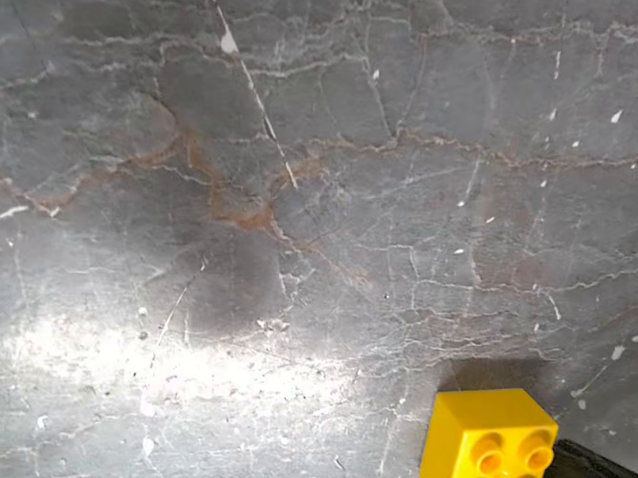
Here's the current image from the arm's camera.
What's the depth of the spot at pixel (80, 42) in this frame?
Estimated at 4.5 inches.
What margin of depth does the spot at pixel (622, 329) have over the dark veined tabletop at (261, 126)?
Roughly 2.1 inches farther from the camera.
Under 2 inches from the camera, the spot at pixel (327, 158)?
no
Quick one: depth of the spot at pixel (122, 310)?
5.3 inches or so.
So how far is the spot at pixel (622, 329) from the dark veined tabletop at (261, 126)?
Best guess: 5.4 inches.
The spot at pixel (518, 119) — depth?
5.9 inches from the camera.
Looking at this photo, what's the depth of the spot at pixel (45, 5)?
Estimated at 4.4 inches.
